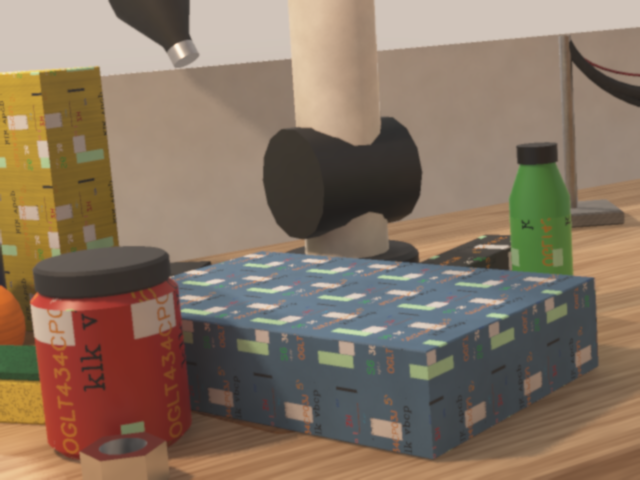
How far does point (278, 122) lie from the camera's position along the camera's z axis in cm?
147.9

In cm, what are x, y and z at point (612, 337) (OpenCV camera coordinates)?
(20.2, 6.7, 81.7)

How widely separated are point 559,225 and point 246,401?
296 mm

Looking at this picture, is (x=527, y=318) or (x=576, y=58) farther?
(x=576, y=58)

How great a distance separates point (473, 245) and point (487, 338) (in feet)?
1.16

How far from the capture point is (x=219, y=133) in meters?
1.44

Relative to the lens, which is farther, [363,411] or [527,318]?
[527,318]

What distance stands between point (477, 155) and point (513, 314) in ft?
3.29

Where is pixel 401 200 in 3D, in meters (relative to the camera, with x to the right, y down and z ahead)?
(0.068, -0.033, 0.990)

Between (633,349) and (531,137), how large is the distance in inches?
37.01

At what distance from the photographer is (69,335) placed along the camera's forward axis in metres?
0.63

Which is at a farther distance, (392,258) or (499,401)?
(392,258)

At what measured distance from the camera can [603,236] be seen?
118.3 cm

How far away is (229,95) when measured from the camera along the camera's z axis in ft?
4.72

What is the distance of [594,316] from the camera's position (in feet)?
2.42

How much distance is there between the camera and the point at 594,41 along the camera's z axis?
1.74m

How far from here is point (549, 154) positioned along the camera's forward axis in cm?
86.0
